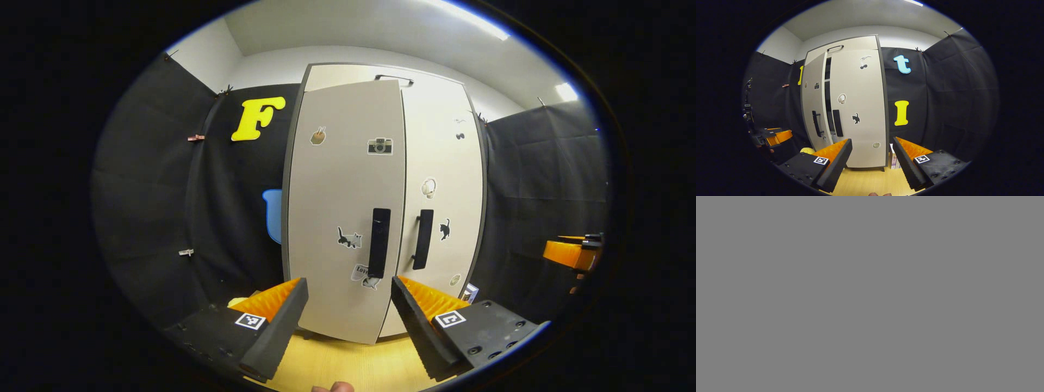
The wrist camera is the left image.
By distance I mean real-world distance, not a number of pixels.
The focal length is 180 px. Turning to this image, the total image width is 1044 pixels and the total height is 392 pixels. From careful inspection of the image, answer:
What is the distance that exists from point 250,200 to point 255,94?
758 mm

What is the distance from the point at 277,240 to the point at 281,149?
53.2 cm

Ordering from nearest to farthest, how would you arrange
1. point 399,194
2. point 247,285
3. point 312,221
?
point 399,194, point 312,221, point 247,285

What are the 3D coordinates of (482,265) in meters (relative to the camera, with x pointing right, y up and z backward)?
(0.815, -0.466, -0.747)

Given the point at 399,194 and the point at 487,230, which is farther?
the point at 487,230

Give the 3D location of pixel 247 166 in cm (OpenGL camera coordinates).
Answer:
(-52.3, 18.4, -78.5)

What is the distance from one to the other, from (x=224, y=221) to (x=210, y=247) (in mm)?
197

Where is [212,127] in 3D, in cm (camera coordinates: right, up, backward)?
(-83.7, 48.4, -73.3)

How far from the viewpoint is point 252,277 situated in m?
0.742

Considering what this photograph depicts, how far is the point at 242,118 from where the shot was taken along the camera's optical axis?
0.778 meters

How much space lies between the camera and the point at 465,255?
0.352m

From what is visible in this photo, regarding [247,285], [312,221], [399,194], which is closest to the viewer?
[399,194]

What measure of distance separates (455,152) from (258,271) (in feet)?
3.296

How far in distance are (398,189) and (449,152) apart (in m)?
0.173

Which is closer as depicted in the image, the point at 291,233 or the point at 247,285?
the point at 291,233

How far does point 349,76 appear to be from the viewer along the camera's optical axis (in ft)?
1.312

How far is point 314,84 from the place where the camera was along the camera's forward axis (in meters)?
0.397

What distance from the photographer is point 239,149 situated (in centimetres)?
77.6

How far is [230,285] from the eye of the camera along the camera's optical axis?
684 mm

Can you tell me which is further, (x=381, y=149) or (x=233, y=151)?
(x=233, y=151)

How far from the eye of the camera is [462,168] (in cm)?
34.1

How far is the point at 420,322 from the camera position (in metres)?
0.065

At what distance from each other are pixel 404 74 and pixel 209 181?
1.043m
